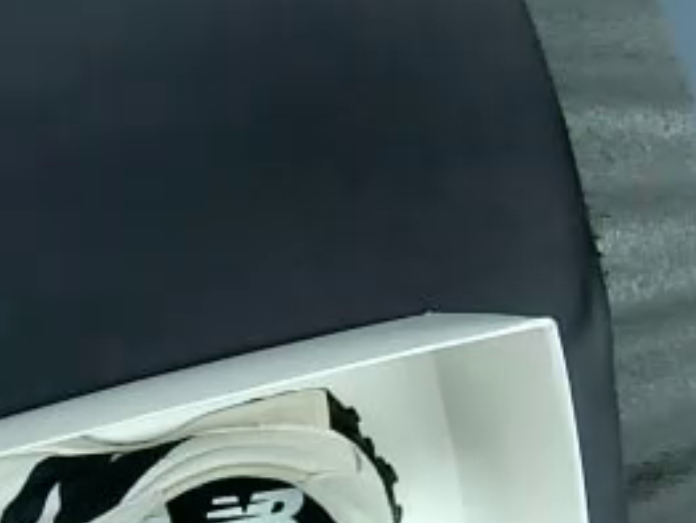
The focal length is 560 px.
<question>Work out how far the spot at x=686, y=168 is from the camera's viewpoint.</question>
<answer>34.6 cm</answer>
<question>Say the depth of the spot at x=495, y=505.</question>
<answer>24.7 cm</answer>
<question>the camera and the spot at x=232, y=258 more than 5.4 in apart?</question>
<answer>yes</answer>
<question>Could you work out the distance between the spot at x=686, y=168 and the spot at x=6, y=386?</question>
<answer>46.1 cm</answer>
